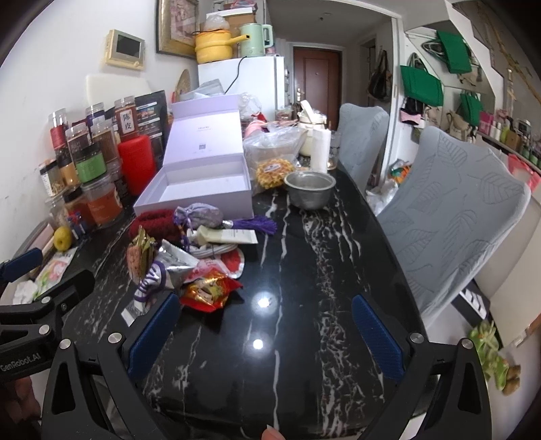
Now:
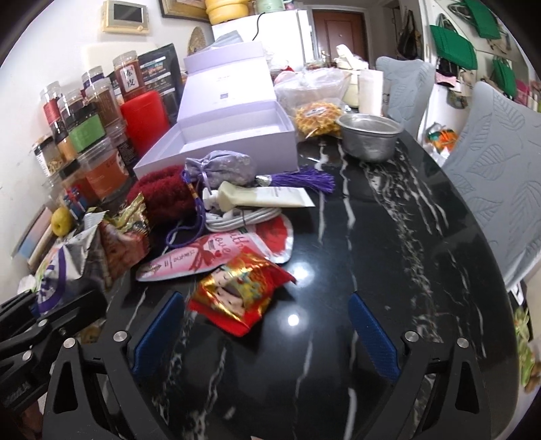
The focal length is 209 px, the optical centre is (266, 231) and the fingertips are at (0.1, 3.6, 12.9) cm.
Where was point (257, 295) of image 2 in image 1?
[220, 294]
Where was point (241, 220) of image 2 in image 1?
[211, 251]
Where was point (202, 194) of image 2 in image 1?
[186, 232]
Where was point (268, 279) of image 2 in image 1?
[227, 285]
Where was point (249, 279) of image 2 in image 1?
[216, 284]
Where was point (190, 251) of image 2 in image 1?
[178, 269]
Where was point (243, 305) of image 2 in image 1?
[212, 299]
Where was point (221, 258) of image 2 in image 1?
[199, 274]
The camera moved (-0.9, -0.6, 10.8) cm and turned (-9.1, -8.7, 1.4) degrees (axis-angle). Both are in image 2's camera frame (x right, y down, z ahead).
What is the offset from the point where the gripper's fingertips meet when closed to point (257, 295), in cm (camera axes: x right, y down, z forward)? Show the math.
Same point in image 1: (220, 294)
Lens distortion: too large to triangulate
Depth ≈ 12.9 cm
Right of the camera ≈ -0.5 cm
Down from the camera ≈ 4.2 cm
From the fingertips = (right, down, depth) - fingertips = (-0.5, 4.2, 12.9) - (0.1, 3.6, 12.9) = (-0.6, 0.6, 0.0) cm
Is that point where the fingertips would close? yes
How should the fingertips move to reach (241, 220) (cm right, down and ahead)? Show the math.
Same point in image 1: (211, 251)
Lens distortion: small
Without the rotation = (211, 251) rotated by (9.1, 8.7, -1.4) degrees = (244, 218)
Parallax in x = 244 - 241 = 3 px, too small to triangulate
Depth ≈ 17.9 cm
Right of the camera = (x - centre x) · depth / focal length = (241 - 266) · 17.9 / 209 = -2.1 cm
Down from the camera = (y - centre y) · depth / focal length = (220 - 231) · 17.9 / 209 = -0.9 cm
From the fingertips = (right, down, depth) - fingertips = (-2.1, -0.9, 17.9) - (0.1, 3.6, 12.9) = (-2.2, -4.5, 5.0) cm
Is that point where the fingertips would close? no
